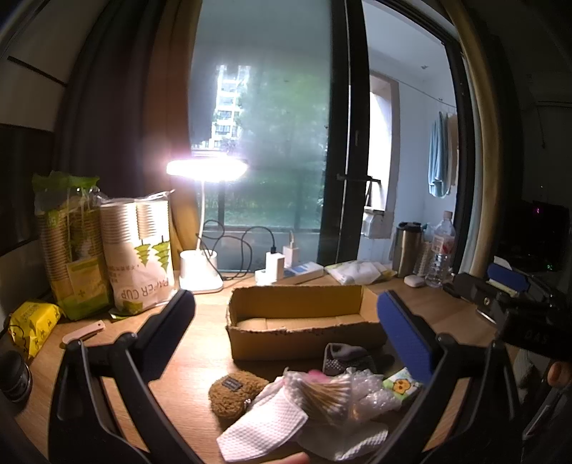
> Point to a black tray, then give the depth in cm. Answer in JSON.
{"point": null, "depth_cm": null}
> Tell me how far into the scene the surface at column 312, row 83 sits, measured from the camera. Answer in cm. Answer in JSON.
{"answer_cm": 62.6}
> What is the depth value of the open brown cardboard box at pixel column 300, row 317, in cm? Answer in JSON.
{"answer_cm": 39.7}
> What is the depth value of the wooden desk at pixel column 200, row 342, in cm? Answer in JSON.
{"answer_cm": 30.0}
